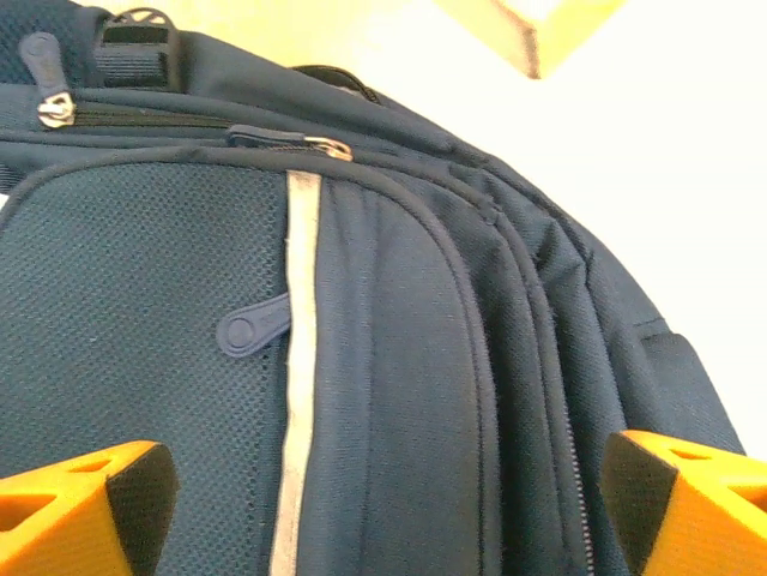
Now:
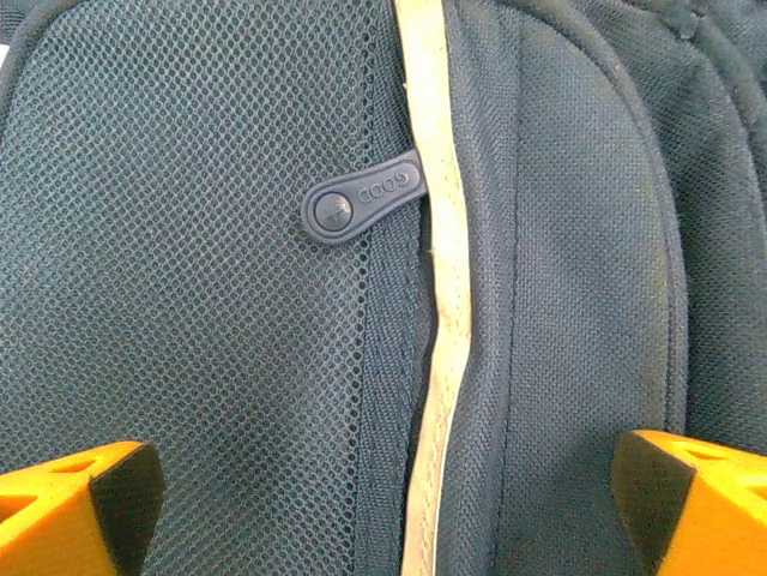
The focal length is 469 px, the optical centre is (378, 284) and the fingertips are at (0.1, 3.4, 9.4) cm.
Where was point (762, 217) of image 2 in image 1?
[536, 347]
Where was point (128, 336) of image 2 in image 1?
[79, 431]
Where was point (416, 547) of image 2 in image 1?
out of view
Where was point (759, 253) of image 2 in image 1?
[535, 372]
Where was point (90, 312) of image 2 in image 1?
[47, 412]
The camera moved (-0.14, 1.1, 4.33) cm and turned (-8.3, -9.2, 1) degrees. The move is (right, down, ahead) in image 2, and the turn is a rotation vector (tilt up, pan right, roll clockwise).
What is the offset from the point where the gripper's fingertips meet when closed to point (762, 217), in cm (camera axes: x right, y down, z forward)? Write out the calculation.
Match in image 1: (536, 347)
Lens distortion: small
Corrected for the turn = (536, 347) rotated by (8.3, 9.2, -1) degrees = (624, 277)
Shift in x = 624 - 762 = -138 px
Pixels from centre = 624 - 378 = 246 px
Depth = (focal length * move right - pixels from centre * move ahead) / shift = (469 * (-0.14) - 246 * 4.33) / (-138) = (-65.66 - 1065.18) / (-138) = -1130.84 / (-138) = 8.2 cm
Right of the camera = (x - centre x) * depth / focal length = (762 - 378) * 8.2 / 469 = 6.7 cm
Down from the camera = (y - centre y) * depth / focal length = (217 - 284) * 8.2 / 469 = -1.2 cm
From the fingertips = (right, down, depth) - fingertips = (6.7, -1.2, 8.2) - (0.1, 3.4, 9.4) = (6.6, -4.6, -1.2) cm
Would the fingertips close on that exact spot? no
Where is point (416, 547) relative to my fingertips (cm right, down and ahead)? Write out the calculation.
Match in image 1: out of view, so can't triangulate
Estimated depth ≈ 9.2 cm
Right of the camera = (x - centre x) * depth / focal length = (416 - 378) * 9.2 / 469 = 0.7 cm
Down from the camera = (y - centre y) * depth / focal length = (547 - 284) * 9.2 / 469 = 5.2 cm
From the fingertips = (right, down, depth) - fingertips = (0.7, 5.2, 9.2) - (0.1, 3.4, 9.4) = (0.6, 1.8, -0.2) cm
Would the fingertips close on that exact spot? maybe
